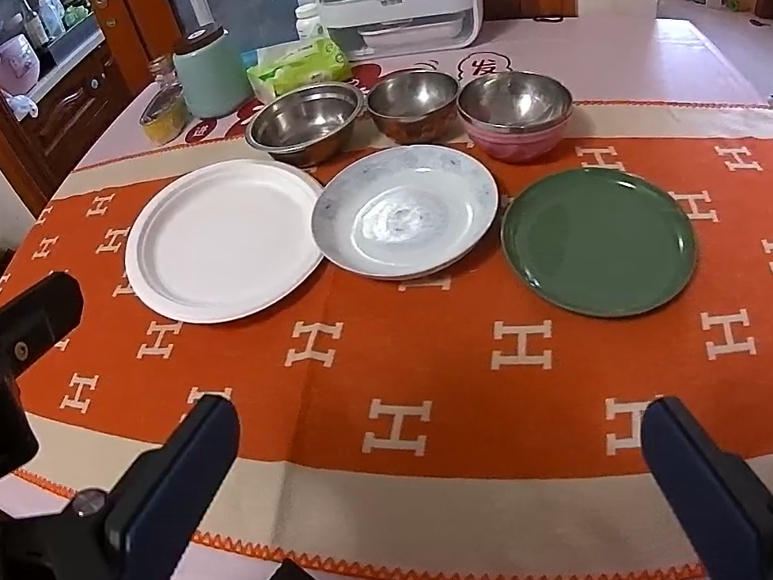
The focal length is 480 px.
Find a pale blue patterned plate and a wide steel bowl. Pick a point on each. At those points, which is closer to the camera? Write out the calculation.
Pale blue patterned plate: pixel (405, 210), depth: about 47.8 cm
Wide steel bowl: pixel (306, 123), depth: about 59.8 cm
Depths: 47.8 < 59.8
Closer: pale blue patterned plate
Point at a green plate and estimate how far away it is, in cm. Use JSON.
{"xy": [599, 240], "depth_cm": 41.6}
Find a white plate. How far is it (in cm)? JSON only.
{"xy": [223, 240], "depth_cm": 47.4}
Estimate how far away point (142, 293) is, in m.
0.40
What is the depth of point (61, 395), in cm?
38.0
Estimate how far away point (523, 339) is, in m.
0.37
